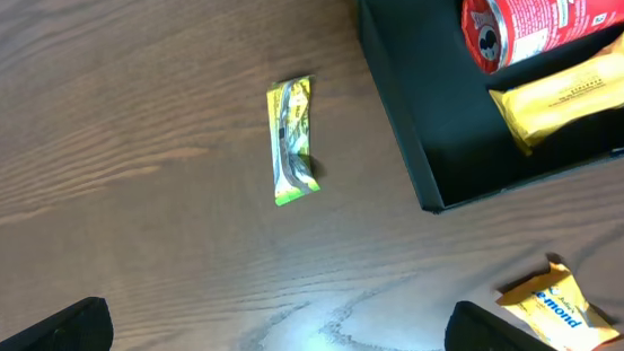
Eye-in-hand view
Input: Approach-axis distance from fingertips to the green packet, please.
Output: 26.4 centimeters
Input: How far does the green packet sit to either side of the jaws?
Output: 1.5 centimeters to the right
